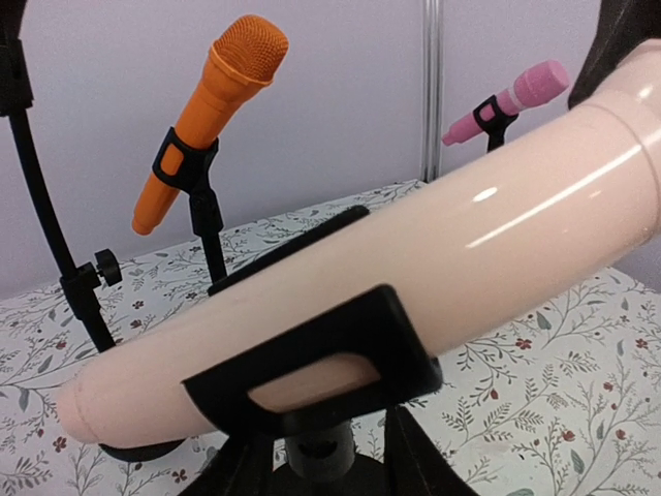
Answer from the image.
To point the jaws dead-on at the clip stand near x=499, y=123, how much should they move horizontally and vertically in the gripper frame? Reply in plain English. Move the gripper 21.4 centimetres to the right and 5.5 centimetres up.
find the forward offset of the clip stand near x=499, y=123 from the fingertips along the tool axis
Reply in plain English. Approx. 35.4 centimetres.
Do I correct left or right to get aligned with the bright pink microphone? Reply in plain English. Right for the bright pink microphone.
